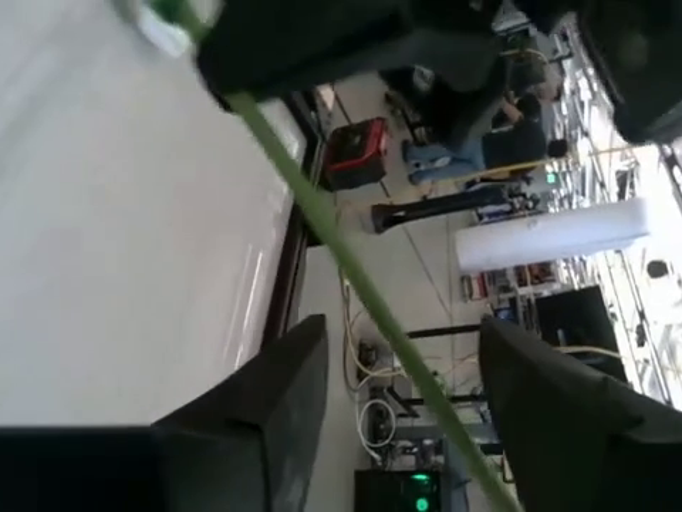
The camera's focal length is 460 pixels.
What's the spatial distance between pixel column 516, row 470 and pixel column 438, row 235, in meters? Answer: About 4.02 m.
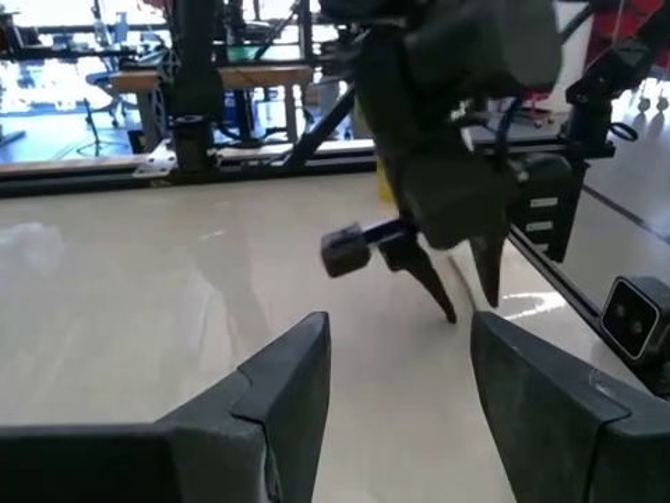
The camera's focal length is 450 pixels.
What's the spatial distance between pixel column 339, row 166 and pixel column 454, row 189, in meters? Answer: About 0.44 m.
